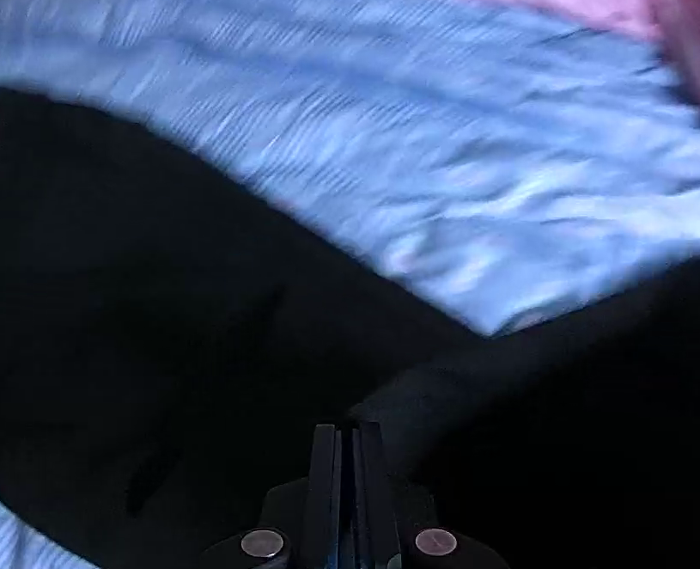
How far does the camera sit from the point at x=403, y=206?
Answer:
approximately 0.394 meters
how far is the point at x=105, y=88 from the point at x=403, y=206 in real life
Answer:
approximately 0.321 meters
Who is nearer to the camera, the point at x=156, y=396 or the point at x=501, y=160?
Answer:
the point at x=156, y=396
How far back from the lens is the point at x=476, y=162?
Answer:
approximately 0.405 meters
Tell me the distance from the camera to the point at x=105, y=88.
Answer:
approximately 0.461 meters
